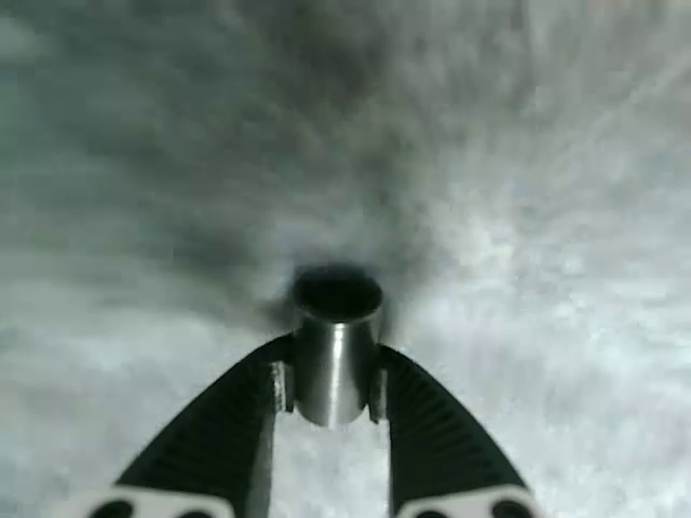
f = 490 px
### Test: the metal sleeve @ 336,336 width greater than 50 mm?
no

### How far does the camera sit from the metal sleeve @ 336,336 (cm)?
10.7 cm

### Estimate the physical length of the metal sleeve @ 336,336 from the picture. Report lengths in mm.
40 mm

